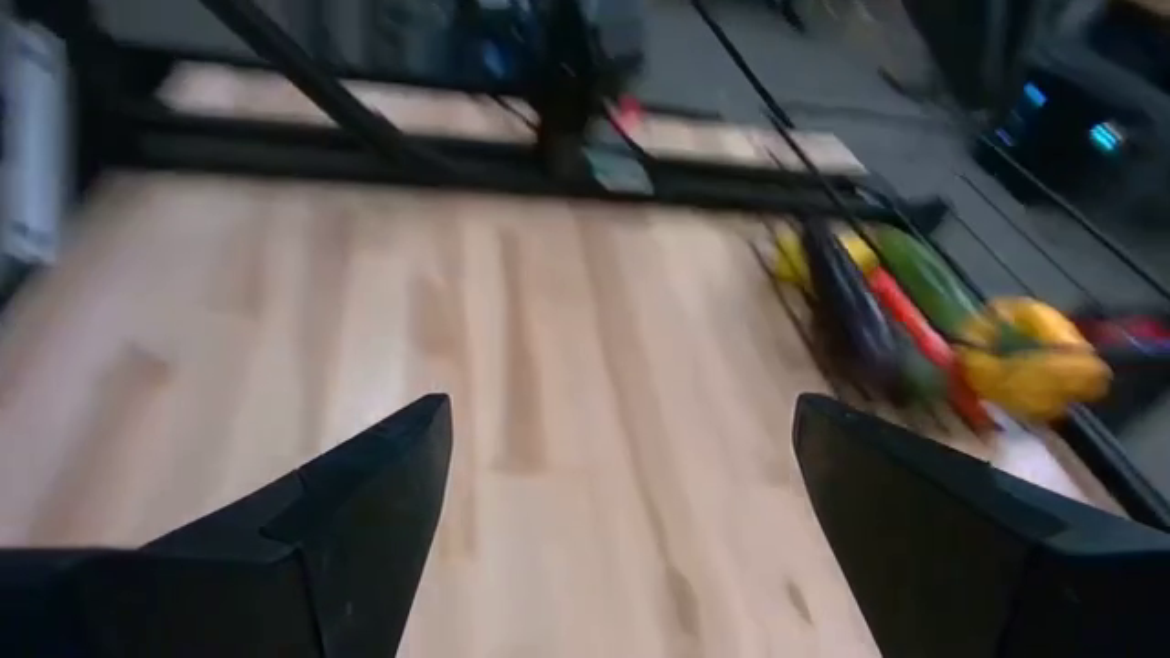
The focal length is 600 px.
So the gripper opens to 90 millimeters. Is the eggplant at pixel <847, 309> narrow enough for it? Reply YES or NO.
YES.
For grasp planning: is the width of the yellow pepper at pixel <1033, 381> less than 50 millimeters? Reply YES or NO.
NO.
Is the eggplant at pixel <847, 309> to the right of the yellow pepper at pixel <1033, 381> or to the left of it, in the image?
Left.
